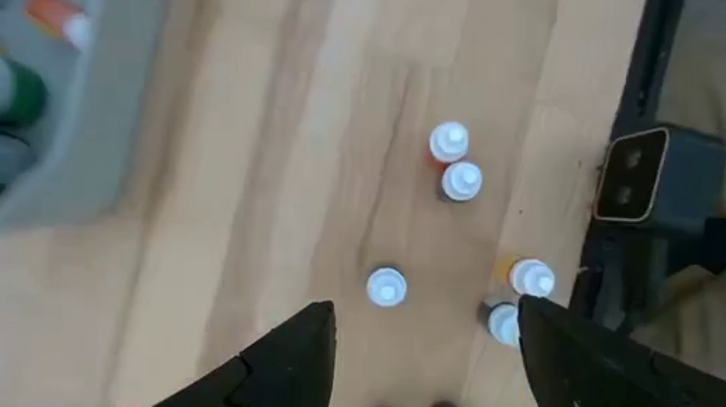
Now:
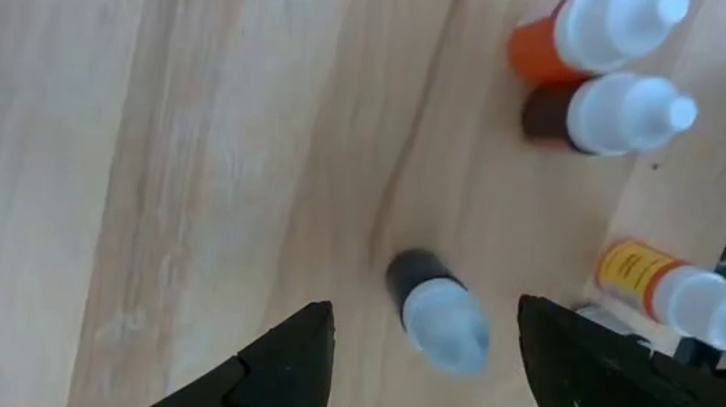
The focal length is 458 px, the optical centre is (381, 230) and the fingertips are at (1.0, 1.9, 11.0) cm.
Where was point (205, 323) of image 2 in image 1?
[272, 307]
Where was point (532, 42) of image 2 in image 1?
[427, 150]
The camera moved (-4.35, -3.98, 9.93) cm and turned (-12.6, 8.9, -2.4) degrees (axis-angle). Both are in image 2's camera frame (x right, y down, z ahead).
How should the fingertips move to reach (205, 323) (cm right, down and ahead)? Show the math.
Match in image 1: (272, 307)
Lens distortion: small
Corrected for the turn = (272, 307) rotated by (12.6, -8.9, 2.4) degrees = (194, 200)
Disparity in y = 200 - 323 = -123 px
Pixels from centre = 200 - 230 = -30 px
Depth = (focal length · move down - pixels from centre · move ahead) / disparity = (458 · (-3.98) - (-30) · 9.93) / (-123) = (-1822.84 - (-297.9)) / (-123) = -1524.94 / (-123) = 12.4 cm
Right of the camera = (x - centre x) · depth / focal length = (205 - 381) · 12.4 / 458 = -4.8 cm
Down from the camera = (y - centre y) · depth / focal length = (323 - 230) · 12.4 / 458 = 2.5 cm
From the fingertips = (right, down, depth) - fingertips = (-4.8, 2.5, 12.4) - (1.0, 1.9, 11.0) = (-5.8, 0.6, 1.4) cm
Between the fingers? no
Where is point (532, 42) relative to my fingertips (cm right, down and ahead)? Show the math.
Match in image 1: (427, 150)
Lens distortion: small
Corrected for the turn = (427, 150) rotated by (12.6, -8.9, 2.4) degrees = (362, 41)
Disparity in x = 362 - 532 = -170 px
Pixels from centre = 362 - 381 = -19 px
Depth = (focal length · move right - pixels from centre · move ahead) / disparity = (458 · (-4.35) - (-19) · 9.93) / (-170) = (-1992.3 - (-188.67)) / (-170) = -1803.63 / (-170) = 10.6 cm
Right of the camera = (x - centre x) · depth / focal length = (532 - 381) · 10.6 / 458 = 3.5 cm
Down from the camera = (y - centre y) · depth / focal length = (42 - 230) · 10.6 / 458 = -4.4 cm
From the fingertips = (right, down, depth) - fingertips = (3.5, -4.4, 10.6) - (1.0, 1.9, 11.0) = (2.5, -6.3, -0.4) cm
Between the fingers? no
